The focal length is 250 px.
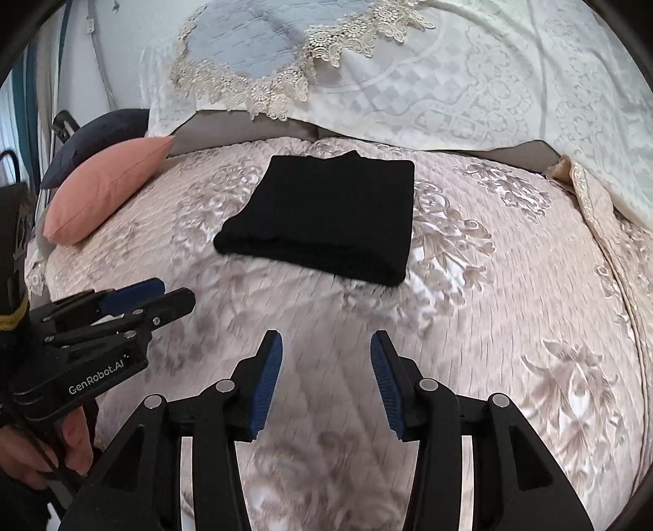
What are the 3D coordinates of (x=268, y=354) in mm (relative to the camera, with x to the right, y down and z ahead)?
(-23, 33, 100)

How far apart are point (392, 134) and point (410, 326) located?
14.93 inches

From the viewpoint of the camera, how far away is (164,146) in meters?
0.485

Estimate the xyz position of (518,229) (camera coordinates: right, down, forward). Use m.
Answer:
(0.230, -0.054, 0.229)

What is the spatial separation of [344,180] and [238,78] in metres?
0.436

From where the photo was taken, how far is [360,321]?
0.189 meters

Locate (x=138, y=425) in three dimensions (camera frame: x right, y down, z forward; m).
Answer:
(-0.058, 0.047, 0.051)

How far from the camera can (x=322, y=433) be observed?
136mm

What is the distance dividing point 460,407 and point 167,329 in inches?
9.53

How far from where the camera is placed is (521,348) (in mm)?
145

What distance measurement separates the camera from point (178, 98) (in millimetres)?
530

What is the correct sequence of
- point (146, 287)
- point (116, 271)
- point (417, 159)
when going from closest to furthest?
point (146, 287)
point (116, 271)
point (417, 159)

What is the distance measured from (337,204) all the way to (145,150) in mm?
553

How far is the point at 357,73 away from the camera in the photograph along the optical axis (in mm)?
359

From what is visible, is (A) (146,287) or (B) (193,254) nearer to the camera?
(A) (146,287)

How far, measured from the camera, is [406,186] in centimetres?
26.5

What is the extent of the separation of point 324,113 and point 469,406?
0.538 metres

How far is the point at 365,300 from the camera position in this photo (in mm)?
202

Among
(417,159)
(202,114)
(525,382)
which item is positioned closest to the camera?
(525,382)

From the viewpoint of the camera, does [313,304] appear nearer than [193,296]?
No

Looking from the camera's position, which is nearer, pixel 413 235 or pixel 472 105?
pixel 413 235

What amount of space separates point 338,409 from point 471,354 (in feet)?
0.334

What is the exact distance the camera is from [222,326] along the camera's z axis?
7.95 inches
